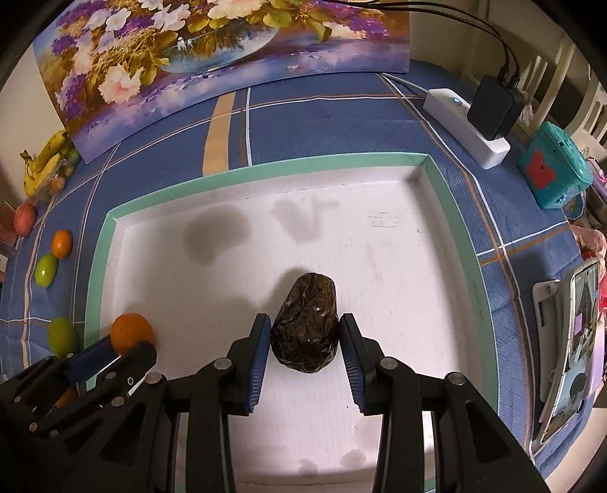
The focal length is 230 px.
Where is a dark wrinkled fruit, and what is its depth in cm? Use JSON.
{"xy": [304, 336], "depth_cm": 10.7}
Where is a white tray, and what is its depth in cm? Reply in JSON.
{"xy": [199, 255], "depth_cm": 16.7}
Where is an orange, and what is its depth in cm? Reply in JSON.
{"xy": [129, 329], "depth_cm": 12.3}
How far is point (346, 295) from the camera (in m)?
0.147
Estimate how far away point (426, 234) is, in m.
0.156
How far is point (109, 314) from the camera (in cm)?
15.2
